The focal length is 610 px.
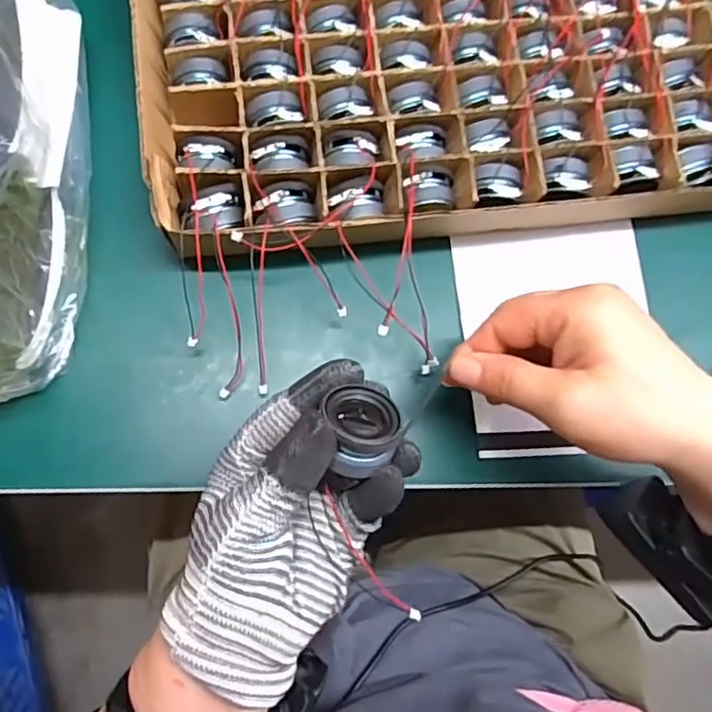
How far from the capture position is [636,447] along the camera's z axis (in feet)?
0.874

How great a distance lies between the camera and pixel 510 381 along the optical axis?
286 millimetres

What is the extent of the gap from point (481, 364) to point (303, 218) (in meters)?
0.128

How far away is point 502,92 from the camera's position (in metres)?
0.371

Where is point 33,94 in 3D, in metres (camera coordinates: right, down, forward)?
(-0.181, -0.146, 0.320)

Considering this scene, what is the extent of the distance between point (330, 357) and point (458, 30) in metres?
0.202

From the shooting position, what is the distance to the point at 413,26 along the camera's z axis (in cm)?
36.6

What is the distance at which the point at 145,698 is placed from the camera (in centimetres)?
25.9

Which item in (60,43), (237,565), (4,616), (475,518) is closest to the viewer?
(237,565)

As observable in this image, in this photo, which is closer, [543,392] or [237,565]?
[237,565]

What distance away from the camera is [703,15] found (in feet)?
1.278

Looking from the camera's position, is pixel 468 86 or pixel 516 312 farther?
pixel 468 86

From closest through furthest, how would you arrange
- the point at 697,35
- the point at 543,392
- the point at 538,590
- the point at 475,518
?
the point at 543,392 < the point at 697,35 < the point at 538,590 < the point at 475,518

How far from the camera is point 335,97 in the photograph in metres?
0.352

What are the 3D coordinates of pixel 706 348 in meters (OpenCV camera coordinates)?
(0.205, -0.006, 0.395)

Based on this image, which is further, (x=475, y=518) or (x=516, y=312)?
(x=475, y=518)

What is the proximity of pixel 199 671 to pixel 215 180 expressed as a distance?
0.792 feet

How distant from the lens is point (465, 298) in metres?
0.416

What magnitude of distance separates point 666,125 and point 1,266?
36.9cm

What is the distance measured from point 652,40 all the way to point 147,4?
0.301 m

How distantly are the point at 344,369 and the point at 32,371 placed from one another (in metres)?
0.177

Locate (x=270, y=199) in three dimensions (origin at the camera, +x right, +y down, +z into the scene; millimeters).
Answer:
(-50, -88, 337)

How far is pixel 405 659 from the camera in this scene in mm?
399
